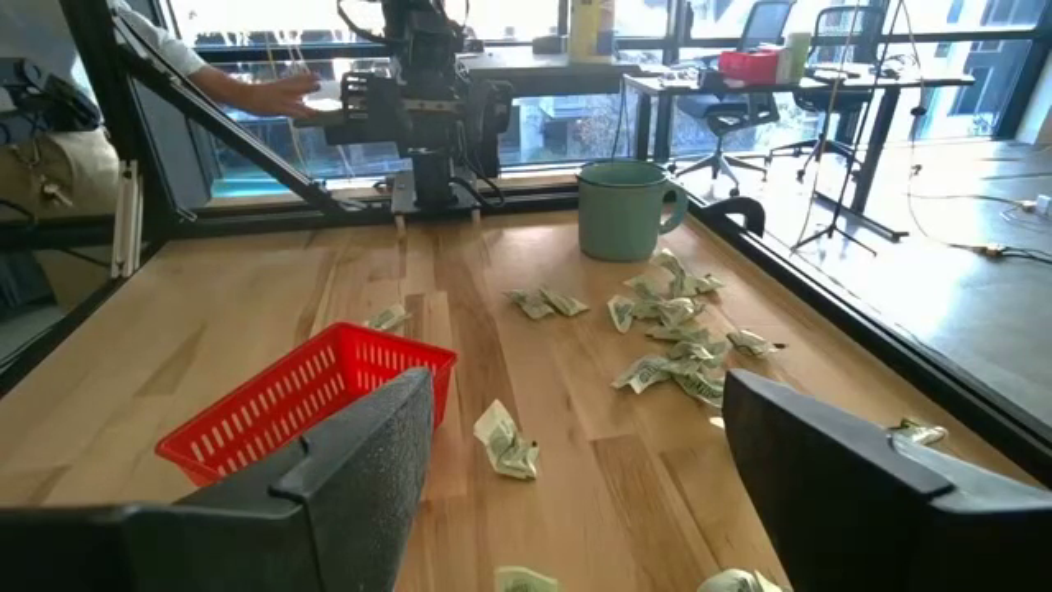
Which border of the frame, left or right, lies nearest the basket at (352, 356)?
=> left
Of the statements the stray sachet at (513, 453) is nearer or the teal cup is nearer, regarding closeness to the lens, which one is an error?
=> the teal cup is nearer
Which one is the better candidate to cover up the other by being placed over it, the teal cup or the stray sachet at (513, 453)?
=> the teal cup
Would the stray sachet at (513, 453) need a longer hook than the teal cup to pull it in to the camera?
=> no
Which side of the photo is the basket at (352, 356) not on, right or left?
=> right
